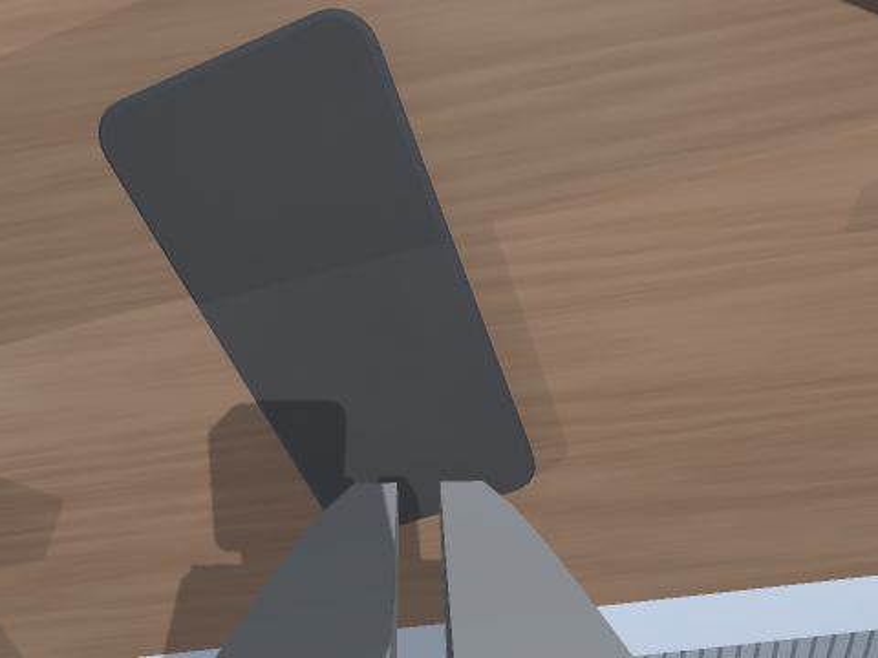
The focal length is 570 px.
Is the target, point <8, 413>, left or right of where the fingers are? left
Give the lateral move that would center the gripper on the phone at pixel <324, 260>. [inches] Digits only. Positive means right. -1.0
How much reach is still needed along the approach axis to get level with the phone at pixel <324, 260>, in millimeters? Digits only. 68
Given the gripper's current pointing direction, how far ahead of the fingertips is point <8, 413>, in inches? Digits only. 3.0
